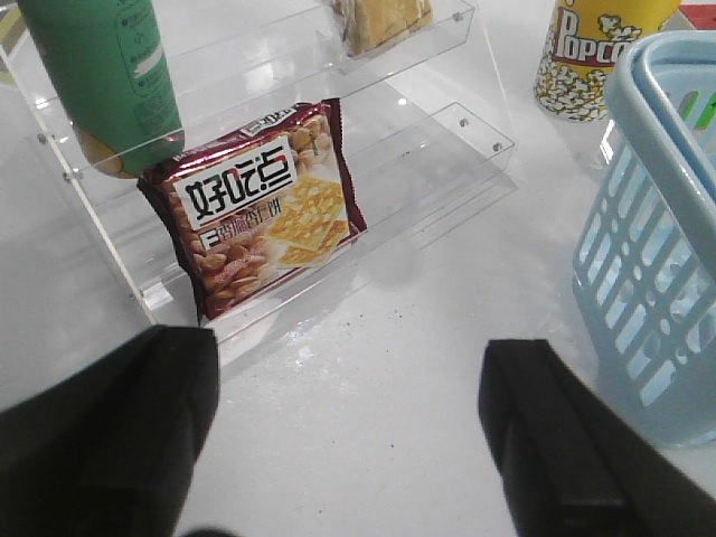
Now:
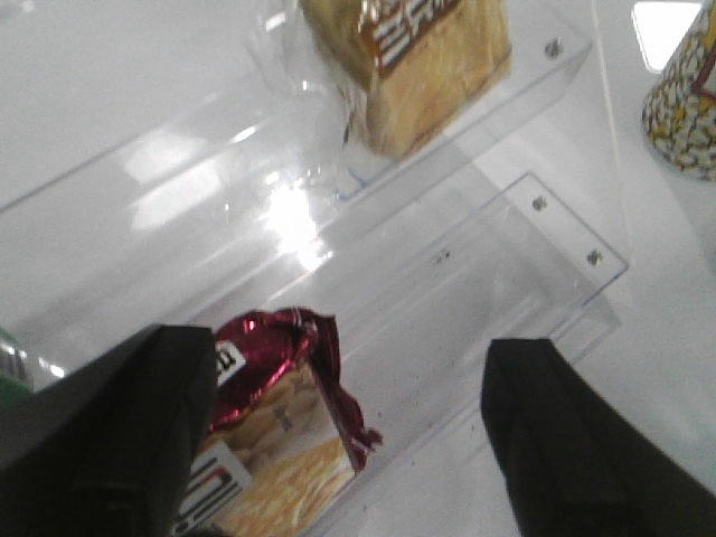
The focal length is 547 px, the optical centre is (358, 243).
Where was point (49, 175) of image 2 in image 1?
hidden
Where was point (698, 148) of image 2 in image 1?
[562, 96]
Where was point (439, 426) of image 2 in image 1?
[402, 233]
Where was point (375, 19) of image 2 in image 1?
out of view
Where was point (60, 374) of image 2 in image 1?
hidden
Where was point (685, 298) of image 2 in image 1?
[558, 176]
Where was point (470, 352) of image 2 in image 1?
[422, 200]
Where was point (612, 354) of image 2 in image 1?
[511, 202]
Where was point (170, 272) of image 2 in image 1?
hidden
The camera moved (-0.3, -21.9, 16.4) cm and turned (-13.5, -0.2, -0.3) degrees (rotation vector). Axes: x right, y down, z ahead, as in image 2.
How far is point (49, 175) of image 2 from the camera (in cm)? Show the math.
Match in image 1: hidden, so can't triangulate
Depth ≈ 35.6 cm
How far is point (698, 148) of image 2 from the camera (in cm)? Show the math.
Match in image 1: (562, 96)
Lens distortion: small
Without the rotation = (562, 96) rotated by (13.5, 0.2, 0.3) degrees = (586, -54)
Disparity in y = -54 − 148 = -202 px
Pixels from centre = -54 − 243 = -297 px
Depth = (focal length × move down − pixels from centre × move ahead) ÷ disparity = (547 × (-21.9) − (-297) × 16.4) ÷ (-202) = (-11979.3 − (-4870.8)) ÷ (-202) = -7108.5 ÷ (-202) = 35.2 cm
